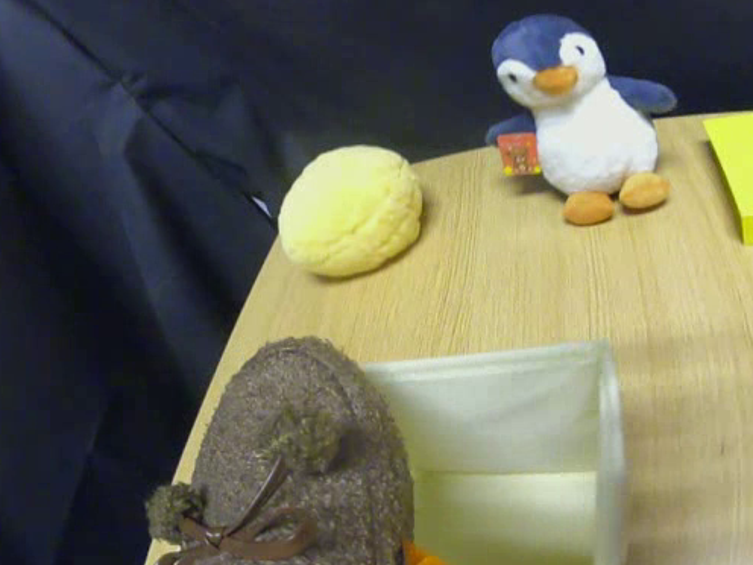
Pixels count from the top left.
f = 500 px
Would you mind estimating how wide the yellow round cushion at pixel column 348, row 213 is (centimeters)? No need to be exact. about 14 cm
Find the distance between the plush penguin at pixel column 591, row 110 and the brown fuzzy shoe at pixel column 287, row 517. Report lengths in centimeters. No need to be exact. about 42 cm
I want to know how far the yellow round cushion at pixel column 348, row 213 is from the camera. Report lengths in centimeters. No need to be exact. about 46 cm
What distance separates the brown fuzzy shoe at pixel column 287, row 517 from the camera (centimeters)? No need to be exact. about 12 cm
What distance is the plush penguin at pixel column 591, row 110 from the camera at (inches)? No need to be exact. about 14 in
